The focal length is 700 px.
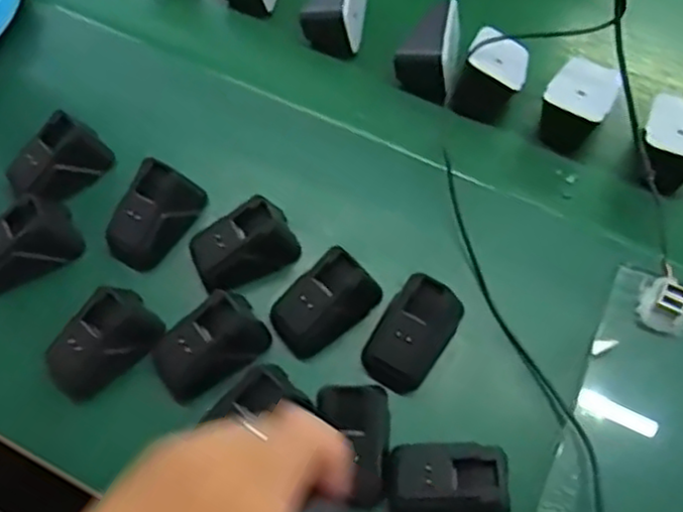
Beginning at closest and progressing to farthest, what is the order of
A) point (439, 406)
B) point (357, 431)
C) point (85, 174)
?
point (357, 431), point (439, 406), point (85, 174)

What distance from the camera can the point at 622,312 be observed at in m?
0.454

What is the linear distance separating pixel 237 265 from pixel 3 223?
15.6cm

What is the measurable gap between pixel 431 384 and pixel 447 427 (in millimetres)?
28

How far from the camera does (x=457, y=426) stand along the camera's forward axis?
17.23 inches

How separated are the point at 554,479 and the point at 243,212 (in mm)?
252

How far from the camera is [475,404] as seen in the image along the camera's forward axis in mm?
441

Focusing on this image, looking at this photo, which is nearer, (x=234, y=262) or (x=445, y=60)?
(x=234, y=262)

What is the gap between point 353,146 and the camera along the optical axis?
1.747 feet

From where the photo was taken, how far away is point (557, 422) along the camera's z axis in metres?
0.431

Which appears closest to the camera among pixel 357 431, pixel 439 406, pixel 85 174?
pixel 357 431

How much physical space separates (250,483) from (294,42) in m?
0.404

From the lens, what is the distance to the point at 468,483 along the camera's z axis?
39.4 cm

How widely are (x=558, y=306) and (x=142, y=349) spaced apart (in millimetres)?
265

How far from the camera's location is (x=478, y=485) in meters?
0.387

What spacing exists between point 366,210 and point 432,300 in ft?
0.387

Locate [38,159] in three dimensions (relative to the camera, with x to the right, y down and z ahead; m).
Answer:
(-0.207, -0.066, 0.482)

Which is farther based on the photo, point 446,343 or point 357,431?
point 446,343

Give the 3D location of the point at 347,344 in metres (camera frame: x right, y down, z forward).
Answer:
(0.004, 0.057, 0.458)

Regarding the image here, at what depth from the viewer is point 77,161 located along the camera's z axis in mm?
493

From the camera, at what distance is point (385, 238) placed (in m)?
0.505

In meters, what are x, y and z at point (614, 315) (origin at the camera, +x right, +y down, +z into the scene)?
(0.176, 0.039, 0.455)

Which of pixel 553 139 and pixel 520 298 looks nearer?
pixel 520 298
